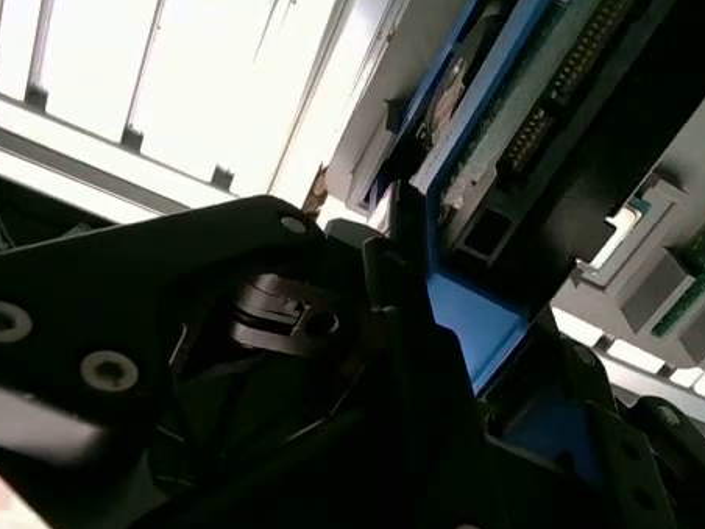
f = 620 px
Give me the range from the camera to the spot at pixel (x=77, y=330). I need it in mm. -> 70 mm
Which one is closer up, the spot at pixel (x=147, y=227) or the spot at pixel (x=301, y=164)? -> the spot at pixel (x=147, y=227)
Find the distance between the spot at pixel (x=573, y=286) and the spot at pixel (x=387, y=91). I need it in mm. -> 121 mm
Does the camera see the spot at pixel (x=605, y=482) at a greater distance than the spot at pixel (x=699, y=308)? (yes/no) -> no
